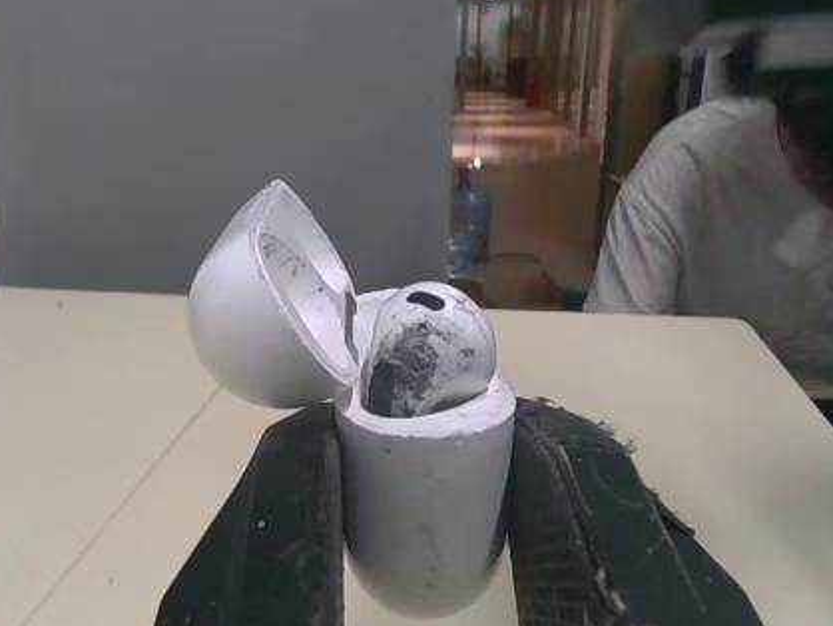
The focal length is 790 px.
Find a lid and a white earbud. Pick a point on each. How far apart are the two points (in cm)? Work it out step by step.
Lid: pixel (272, 292), depth ≈ 8.5 cm
White earbud: pixel (431, 361), depth ≈ 8.5 cm
Offset across the image ≈ 1.9 cm
Depth offset = 8.5 − 8.5 = 0.0 cm
Distance = √(offset across the image² + depth offset²) = √(1.9² + 0.0²) = 1.9 cm
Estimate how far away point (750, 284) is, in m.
0.893
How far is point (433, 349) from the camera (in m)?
0.085
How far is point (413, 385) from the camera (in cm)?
8.4
